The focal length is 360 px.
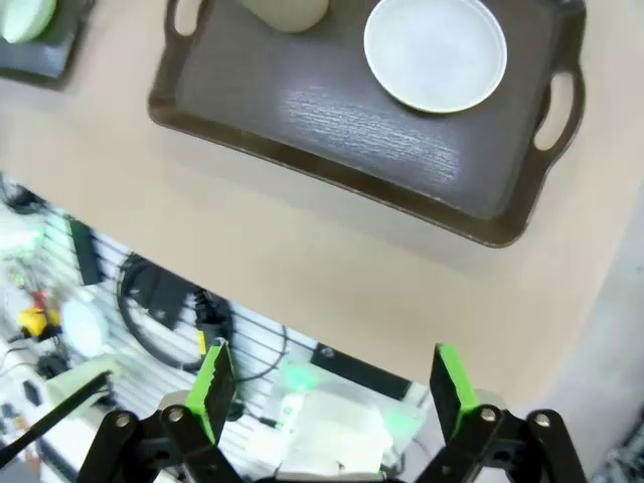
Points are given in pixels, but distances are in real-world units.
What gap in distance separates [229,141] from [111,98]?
0.647 feet

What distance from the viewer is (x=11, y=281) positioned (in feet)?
1.983

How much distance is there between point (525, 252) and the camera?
314 millimetres

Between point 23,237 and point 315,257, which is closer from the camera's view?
point 315,257

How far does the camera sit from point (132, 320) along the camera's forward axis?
606 mm

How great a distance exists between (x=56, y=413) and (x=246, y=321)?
35.7cm

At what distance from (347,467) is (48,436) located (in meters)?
0.871

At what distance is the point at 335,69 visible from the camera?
314 millimetres

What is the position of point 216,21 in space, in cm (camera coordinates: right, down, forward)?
(-11.2, -24.2, 32.5)

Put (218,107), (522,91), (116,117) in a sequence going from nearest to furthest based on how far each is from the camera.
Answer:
1. (522,91)
2. (218,107)
3. (116,117)

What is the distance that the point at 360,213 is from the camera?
1.122ft

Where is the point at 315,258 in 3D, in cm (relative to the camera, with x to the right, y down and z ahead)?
(-0.7, 0.9, 36.0)

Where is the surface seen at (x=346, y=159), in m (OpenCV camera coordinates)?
(0.022, -0.083, 0.330)

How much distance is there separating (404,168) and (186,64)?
254mm

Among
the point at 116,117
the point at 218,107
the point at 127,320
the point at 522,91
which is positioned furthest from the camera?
the point at 127,320

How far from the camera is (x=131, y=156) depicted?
1.253 feet

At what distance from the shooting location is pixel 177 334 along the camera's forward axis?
59.1cm

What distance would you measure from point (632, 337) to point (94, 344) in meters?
1.780

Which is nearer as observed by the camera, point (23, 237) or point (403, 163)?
point (403, 163)

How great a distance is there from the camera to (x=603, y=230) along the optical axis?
0.955ft

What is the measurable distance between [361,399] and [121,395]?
0.529m

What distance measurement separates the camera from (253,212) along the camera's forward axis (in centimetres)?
36.4

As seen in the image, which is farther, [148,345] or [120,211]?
[148,345]
